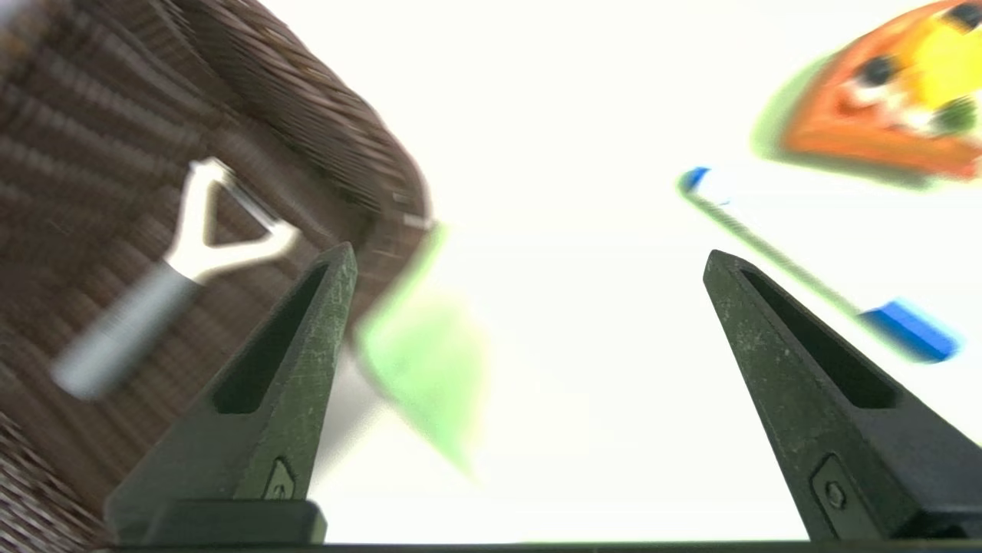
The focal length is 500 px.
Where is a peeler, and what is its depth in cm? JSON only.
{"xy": [100, 358], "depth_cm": 25.9}
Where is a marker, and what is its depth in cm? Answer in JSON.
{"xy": [894, 316], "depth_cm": 23.0}
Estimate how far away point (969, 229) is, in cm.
24.4
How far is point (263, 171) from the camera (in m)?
0.29
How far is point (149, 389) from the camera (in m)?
0.28
